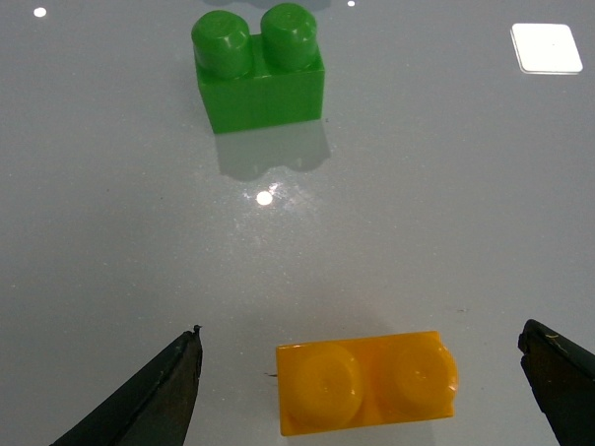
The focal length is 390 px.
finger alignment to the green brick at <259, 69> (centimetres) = left 3.6, up 4.6
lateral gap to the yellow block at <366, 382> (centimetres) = right 0.9
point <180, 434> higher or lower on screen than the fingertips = lower
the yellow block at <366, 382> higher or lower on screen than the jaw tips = lower
